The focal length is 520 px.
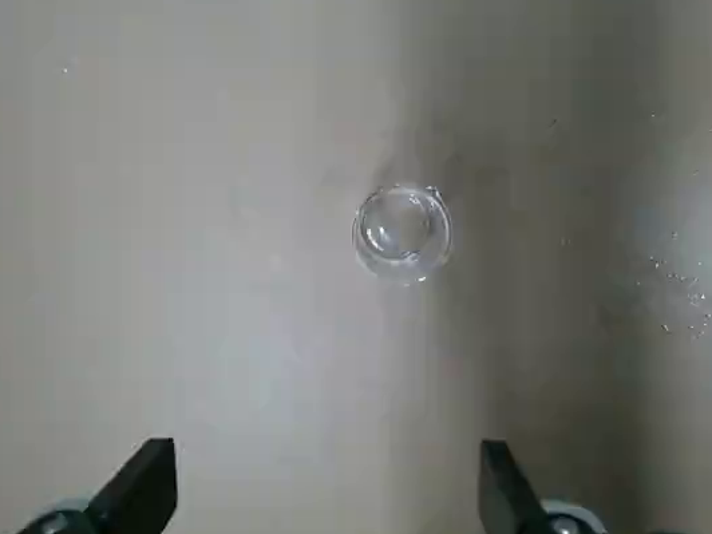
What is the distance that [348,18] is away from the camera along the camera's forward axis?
56.1cm

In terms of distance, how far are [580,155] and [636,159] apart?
65 mm

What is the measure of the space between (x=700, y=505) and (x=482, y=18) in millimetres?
657

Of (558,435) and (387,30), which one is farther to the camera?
(558,435)

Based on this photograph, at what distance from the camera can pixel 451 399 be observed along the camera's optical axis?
2.062ft

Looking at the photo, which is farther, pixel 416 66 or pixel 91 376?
pixel 91 376

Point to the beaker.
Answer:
[402, 232]

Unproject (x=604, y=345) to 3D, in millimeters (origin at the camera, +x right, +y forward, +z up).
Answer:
(299, 618, -95)

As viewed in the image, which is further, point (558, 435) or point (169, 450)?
point (558, 435)

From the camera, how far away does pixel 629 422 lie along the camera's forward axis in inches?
24.95

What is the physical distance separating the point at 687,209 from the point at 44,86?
735mm

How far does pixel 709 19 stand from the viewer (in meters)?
0.562

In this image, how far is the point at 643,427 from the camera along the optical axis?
2.082 feet

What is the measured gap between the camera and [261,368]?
0.621 metres

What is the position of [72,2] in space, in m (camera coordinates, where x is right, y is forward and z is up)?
(-0.302, 0.557, 0.283)

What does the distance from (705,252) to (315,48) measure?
505mm

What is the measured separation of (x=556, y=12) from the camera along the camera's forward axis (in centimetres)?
56.1

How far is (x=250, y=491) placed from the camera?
2.121ft
